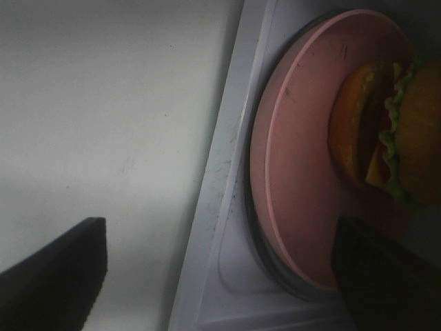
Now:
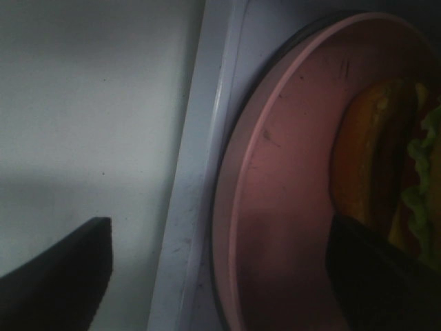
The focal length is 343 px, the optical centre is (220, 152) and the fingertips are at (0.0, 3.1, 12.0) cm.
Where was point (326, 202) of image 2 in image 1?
[325, 149]
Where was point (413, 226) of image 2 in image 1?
[386, 156]
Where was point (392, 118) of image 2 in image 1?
[375, 88]
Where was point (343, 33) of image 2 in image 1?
[343, 23]
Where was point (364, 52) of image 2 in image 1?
[359, 37]
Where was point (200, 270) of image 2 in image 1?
[235, 185]
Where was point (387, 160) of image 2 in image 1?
[370, 118]
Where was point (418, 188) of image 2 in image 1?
[390, 130]
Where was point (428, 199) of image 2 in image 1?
[396, 138]
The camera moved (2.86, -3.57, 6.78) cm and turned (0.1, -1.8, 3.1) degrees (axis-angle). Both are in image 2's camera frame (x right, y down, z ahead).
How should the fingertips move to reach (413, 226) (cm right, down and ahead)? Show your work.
Same point in image 1: (386, 156)
Lens distortion: small
With the camera's turn undone = (386, 156) rotated by (-0.1, 1.8, -3.1) degrees = (399, 147)
Disparity in y = 147 − 226 = -79 px
Pixels from centre = 147 − 152 = -5 px
Depth = (focal length × move down − pixels from centre × move ahead) ÷ disparity = (343 × (-3.57) − (-5) × 6.78) ÷ (-79) = (-1224.51 − (-33.9)) ÷ (-79) = -1190.61 ÷ (-79) = 15.1 cm
Right of the camera = (x − centre x) × depth ÷ focal length = (413 − 220) × 15.1 ÷ 343 = 8.5 cm
Down from the camera = (y − centre y) × depth ÷ focal length = (226 − 152) × 15.1 ÷ 343 = 3.3 cm
From the fingertips = (right, down, depth) − fingertips = (8.5, 3.3, 15.1) − (0.0, 3.1, 12.0) = (8.5, 0.2, 3.1) cm
Is that point where the fingertips would close? no
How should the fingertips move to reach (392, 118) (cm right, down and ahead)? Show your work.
Same point in image 1: (375, 88)
Lens distortion: small
With the camera's turn undone = (375, 88) rotated by (-0.1, 1.8, -3.1) degrees = (384, 79)
Disparity in y = 79 − 118 = -39 px
Pixels from centre = 79 − 152 = -73 px
Depth = (focal length × move down − pixels from centre × move ahead) ÷ disparity = (343 × (-3.57) − (-73) × 6.78) ÷ (-39) = (-1224.51 − (-494.94)) ÷ (-39) = -729.57 ÷ (-39) = 18.7 cm
Right of the camera = (x − centre x) × depth ÷ focal length = (392 − 220) × 18.7 ÷ 343 = 9.4 cm
Down from the camera = (y − centre y) × depth ÷ focal length = (118 − 152) × 18.7 ÷ 343 = -1.9 cm
From the fingertips = (right, down, depth) − fingertips = (9.4, -1.9, 18.7) − (0.0, 3.1, 12.0) = (9.4, -5.0, 6.7) cm
Is that point where the fingertips would close? no
